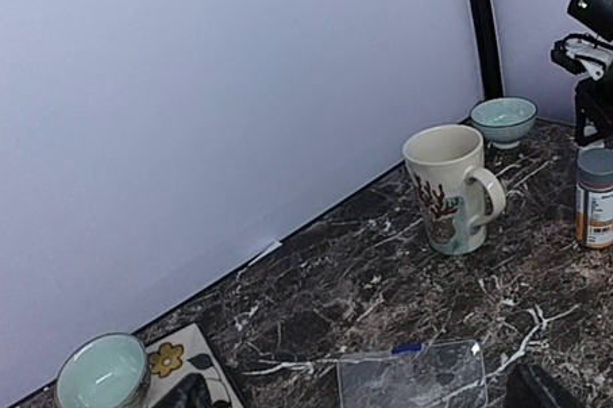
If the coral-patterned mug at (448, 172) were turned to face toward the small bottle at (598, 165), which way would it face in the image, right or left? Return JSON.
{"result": "right"}

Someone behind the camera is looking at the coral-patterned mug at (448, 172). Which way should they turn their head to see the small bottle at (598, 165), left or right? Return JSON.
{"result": "right"}

